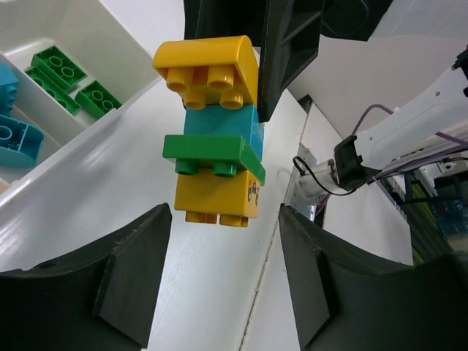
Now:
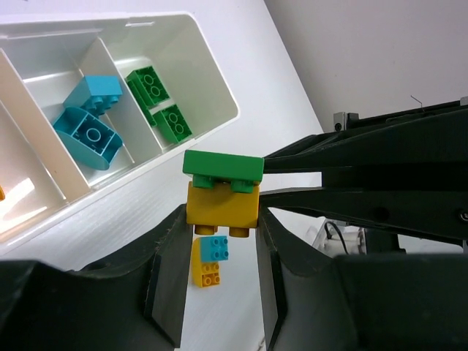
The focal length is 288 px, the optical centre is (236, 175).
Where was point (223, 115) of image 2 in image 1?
[149, 75]
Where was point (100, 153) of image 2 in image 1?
[17, 150]
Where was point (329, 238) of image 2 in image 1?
[303, 174]
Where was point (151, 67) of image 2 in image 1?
[54, 47]
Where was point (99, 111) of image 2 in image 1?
[4, 106]
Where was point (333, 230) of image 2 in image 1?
[303, 166]
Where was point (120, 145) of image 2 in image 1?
[42, 137]
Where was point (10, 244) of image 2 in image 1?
out of view
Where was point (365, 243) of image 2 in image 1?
[336, 169]
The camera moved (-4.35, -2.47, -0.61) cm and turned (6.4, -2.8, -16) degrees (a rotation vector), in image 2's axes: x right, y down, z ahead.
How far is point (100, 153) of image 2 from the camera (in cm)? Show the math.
In image 1: (17, 150)
Lens distortion: small
With the camera's turn undone = (17, 150) rotated by (-6.4, 2.8, 16) degrees = (51, 127)
Disparity in x = 51 - 100 = -49 px
Pixels from centre = 51 - 236 = -185 px
Depth = (focal length * move right - pixels from centre * move ahead) / disparity = (288 * (-4.35) - (-185) * (-0.61)) / (-49) = (-1252.8 - 112.85) / (-49) = -1365.65 / (-49) = 27.9 cm
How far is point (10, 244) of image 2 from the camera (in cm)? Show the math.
In image 1: out of view, so can't triangulate
Depth by eye: about 17.3 cm
